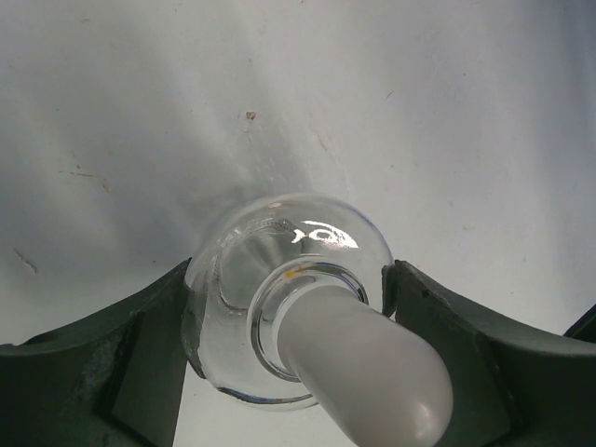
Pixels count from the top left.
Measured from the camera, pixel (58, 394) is 6 centimetres away.
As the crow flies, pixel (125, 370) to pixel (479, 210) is 21 centimetres.
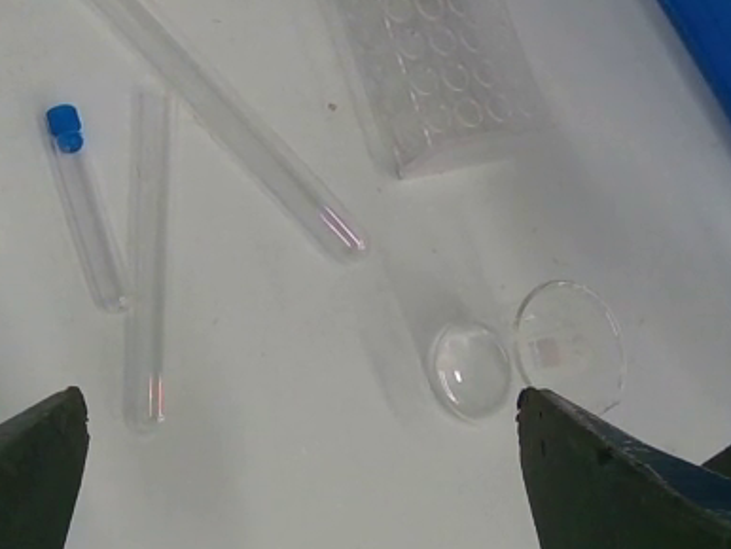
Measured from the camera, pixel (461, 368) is 36 centimetres away.
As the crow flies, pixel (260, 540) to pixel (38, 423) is 20 centimetres.
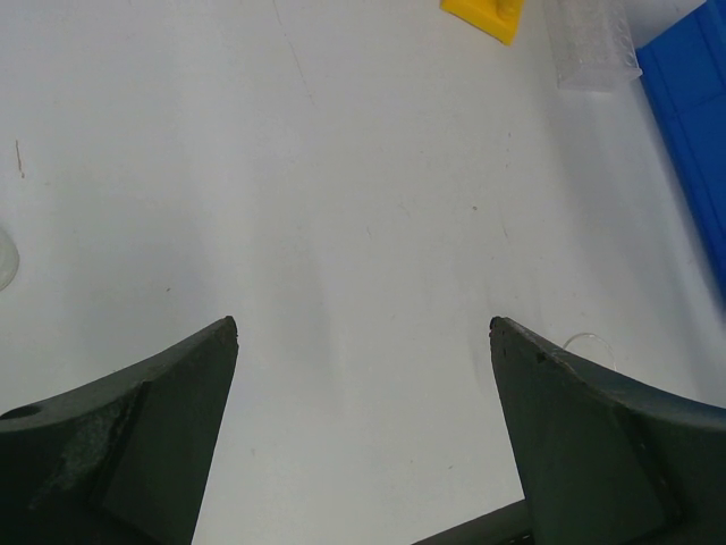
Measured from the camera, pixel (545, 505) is 10 centimetres away.
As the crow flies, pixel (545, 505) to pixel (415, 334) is 25 centimetres.
